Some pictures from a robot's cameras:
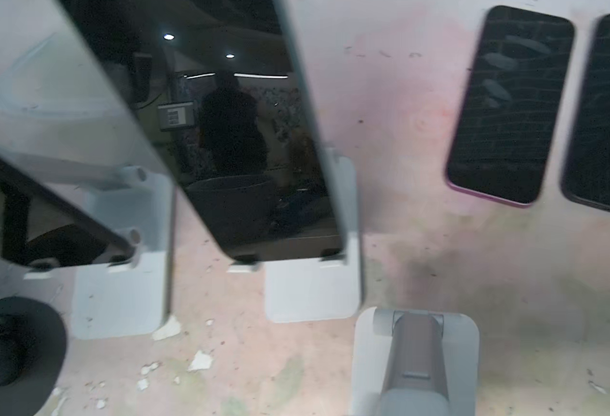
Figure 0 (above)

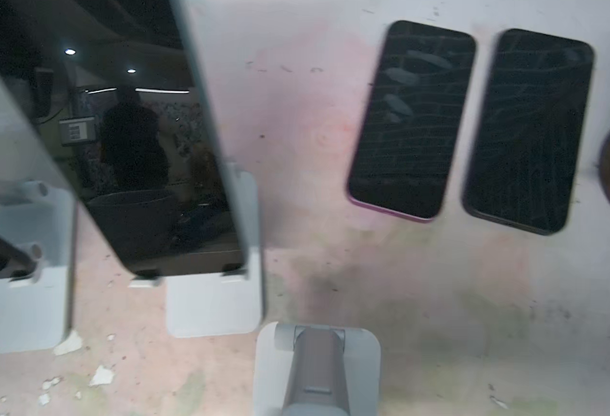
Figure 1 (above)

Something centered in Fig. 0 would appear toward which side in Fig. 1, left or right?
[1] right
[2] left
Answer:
[2] left
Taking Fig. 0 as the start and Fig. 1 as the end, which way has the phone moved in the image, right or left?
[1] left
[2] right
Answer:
[1] left
